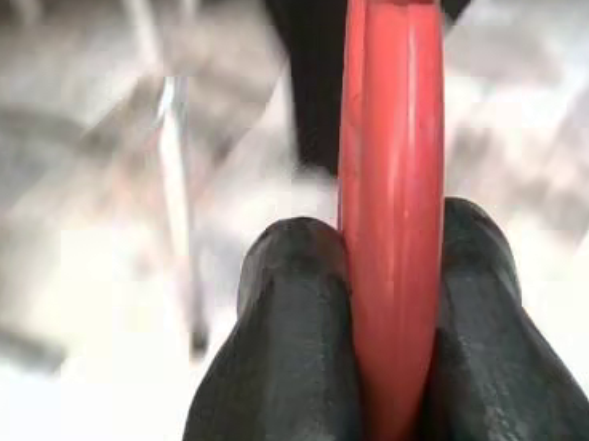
Is pixel [144, 350] nearer than 680 mm to the camera or not? Write 1 for yes and 0 for no.
0
Could you estimate how far pixel [157, 382] is from the camera (mm)?
In this image, the depth of pixel [157, 382] is roughly 934 mm.
Can you tell me which is farther away, pixel [420, 39] or pixel [119, 242]?
Depth comparison of pixel [420, 39] and pixel [119, 242]: the farther is pixel [119, 242].
